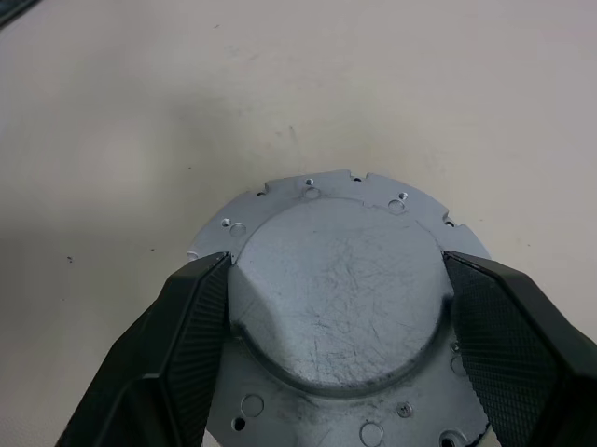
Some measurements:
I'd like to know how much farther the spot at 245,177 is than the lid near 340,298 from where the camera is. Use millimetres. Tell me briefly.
The extra depth of the spot at 245,177 over the lid near 340,298 is 77 mm.
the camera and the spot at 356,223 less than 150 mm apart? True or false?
true
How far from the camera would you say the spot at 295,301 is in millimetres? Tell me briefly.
Looking through the camera, the spot at 295,301 is about 91 mm away.
